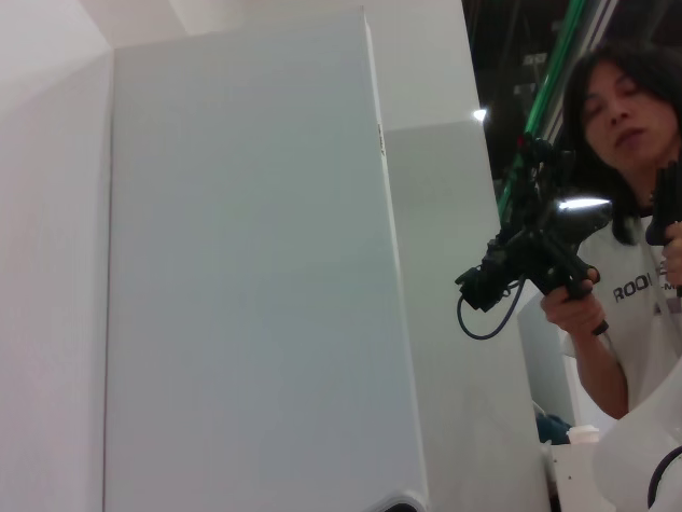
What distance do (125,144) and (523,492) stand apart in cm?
135.2

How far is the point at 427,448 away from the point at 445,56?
127.3 cm

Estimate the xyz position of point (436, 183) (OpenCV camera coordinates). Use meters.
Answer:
(0.298, -0.225, 2.047)

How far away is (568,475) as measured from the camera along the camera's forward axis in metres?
1.722

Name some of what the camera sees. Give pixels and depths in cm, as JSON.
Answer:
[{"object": "person", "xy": [630, 211], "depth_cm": 108.0}]

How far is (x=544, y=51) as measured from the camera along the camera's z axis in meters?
4.958

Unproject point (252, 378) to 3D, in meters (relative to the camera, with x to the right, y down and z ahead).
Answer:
(-0.111, 0.155, 0.823)

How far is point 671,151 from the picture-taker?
1.019 metres

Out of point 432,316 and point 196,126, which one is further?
point 432,316

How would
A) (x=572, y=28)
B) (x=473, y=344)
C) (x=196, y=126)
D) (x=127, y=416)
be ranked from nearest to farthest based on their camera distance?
(x=127, y=416) → (x=196, y=126) → (x=473, y=344) → (x=572, y=28)

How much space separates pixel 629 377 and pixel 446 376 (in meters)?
0.835

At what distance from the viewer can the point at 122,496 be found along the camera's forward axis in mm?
790

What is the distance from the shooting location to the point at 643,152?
103.6 centimetres

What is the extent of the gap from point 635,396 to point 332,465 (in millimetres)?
509

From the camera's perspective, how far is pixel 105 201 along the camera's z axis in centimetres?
90.4

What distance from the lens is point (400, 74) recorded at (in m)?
2.197

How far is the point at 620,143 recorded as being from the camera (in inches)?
41.84

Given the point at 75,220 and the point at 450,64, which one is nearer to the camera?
the point at 75,220
